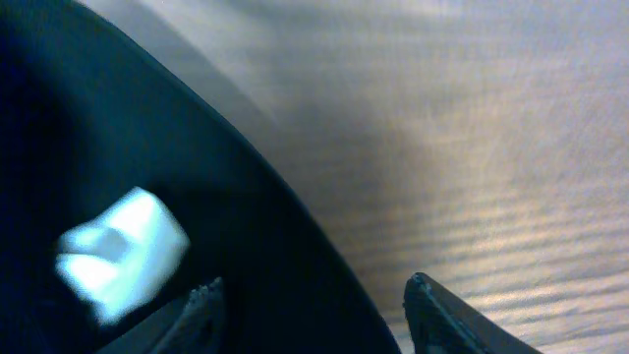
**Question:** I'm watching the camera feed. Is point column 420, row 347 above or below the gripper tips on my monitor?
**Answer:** Below

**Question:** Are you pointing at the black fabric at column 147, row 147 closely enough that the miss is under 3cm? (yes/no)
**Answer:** No

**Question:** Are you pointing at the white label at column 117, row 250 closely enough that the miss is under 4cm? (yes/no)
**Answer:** No

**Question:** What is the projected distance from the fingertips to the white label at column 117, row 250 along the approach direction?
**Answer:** Around 1.7cm

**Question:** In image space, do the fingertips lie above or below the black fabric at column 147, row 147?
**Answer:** Below

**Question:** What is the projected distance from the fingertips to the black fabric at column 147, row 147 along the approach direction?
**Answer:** Around 5.0cm

